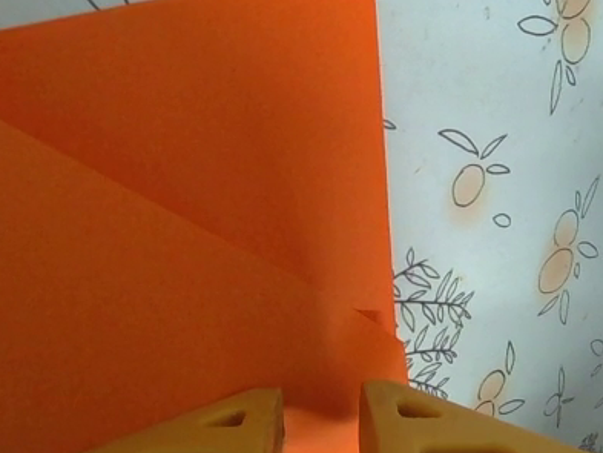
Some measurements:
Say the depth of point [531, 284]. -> about 13.1 cm
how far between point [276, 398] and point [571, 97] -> about 8.2 cm
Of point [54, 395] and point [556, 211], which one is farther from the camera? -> point [556, 211]
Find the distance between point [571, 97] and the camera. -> about 11.8 cm
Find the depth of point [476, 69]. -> about 9.9 cm
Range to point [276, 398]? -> about 8.7 cm
